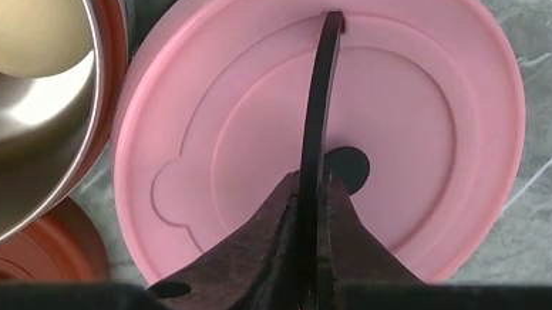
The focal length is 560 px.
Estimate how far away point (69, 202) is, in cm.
21.9
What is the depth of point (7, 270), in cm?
21.2
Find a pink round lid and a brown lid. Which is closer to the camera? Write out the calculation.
Pink round lid: pixel (428, 101), depth: about 15.3 cm
Brown lid: pixel (59, 248), depth: about 21.1 cm
Compare the depths: 15.3 < 21.1
Closer to the camera: pink round lid
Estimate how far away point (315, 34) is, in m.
0.14
